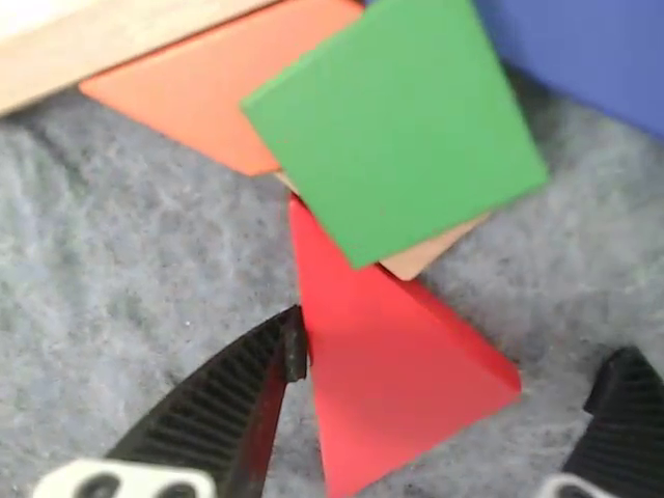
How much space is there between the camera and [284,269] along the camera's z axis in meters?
0.109

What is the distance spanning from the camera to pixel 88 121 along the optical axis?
0.327 ft

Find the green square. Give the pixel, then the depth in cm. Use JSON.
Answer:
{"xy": [395, 126], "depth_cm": 7.4}

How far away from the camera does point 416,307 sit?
0.101 m

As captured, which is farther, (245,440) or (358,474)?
(358,474)

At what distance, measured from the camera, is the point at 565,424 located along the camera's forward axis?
119mm

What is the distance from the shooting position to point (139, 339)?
0.127 metres

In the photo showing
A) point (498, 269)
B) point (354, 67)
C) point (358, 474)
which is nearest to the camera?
point (354, 67)

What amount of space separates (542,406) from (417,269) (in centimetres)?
5.2

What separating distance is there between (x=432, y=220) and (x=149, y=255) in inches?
2.70

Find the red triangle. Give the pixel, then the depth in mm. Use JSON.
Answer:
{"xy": [384, 384], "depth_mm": 113}

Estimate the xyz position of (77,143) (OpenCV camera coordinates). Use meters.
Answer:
(-0.054, -0.022, 0.102)

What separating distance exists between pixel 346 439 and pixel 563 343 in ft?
0.194

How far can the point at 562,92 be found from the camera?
0.076m

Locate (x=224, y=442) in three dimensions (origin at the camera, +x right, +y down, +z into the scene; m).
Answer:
(-0.018, 0.035, 0.083)

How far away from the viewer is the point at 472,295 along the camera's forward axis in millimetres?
105

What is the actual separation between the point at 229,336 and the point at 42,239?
0.051 metres

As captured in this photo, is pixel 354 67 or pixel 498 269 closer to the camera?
pixel 354 67

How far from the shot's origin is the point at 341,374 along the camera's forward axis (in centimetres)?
11.5
